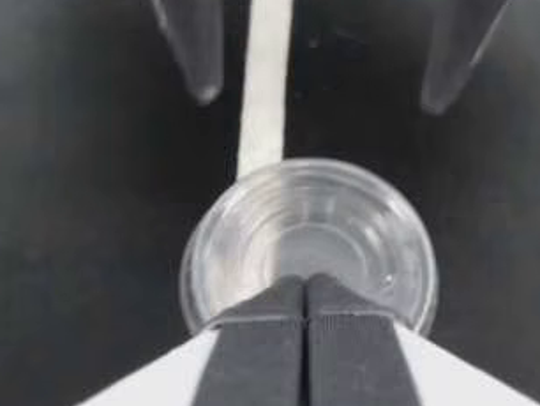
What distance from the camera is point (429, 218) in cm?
24.0

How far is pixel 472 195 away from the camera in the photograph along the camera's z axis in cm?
24.2

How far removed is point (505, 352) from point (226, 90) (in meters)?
0.083

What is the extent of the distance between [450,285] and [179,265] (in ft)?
0.185

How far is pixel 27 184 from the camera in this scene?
0.239 meters

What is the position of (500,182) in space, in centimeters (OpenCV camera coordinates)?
(5.0, -0.4, 24.4)

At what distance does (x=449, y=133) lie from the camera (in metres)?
0.249

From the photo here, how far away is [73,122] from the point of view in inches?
9.69

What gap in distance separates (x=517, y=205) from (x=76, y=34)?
0.105m

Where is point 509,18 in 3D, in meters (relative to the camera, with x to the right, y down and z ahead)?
(0.056, -0.043, 0.262)

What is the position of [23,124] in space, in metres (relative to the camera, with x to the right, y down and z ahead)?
(-0.053, -0.017, 0.245)

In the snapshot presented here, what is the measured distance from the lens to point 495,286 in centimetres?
23.3

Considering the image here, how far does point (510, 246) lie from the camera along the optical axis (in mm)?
237

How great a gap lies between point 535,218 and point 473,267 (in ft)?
0.061

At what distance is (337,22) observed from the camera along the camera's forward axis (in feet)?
0.853

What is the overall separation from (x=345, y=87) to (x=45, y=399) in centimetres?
9.4

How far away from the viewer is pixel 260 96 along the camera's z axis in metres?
0.251
